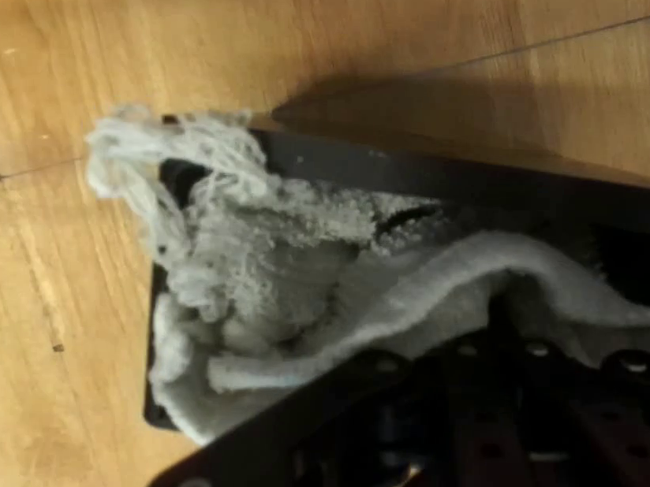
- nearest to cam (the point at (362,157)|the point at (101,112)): The point at (362,157).
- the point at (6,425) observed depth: 31.1 cm.
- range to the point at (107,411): 30.5 cm.
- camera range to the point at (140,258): 28.4 cm.
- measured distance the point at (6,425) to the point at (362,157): 27.6 cm.
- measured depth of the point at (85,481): 31.5 cm.
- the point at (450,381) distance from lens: 11.1 cm.
